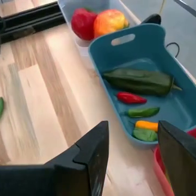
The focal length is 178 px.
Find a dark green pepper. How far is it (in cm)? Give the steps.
Pixel: (139, 81)
Opposite edges: (138, 93), (140, 69)
Size in the image = sqrt((140 - 138)^2 + (93 - 69)^2) = 24 px
Real size ≈ 4.4 cm
Depth = focal length * real size / size in the image = 178 * 4.4 / 24 = 32.6 cm
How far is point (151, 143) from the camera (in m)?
0.21
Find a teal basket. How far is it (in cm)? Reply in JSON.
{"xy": [158, 103], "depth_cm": 32.3}
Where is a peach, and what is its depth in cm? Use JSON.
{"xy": [110, 22], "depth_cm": 33.2}
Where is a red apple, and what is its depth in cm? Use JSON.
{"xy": [83, 23], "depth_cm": 36.3}
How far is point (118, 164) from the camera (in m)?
0.27
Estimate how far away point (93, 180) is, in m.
0.07
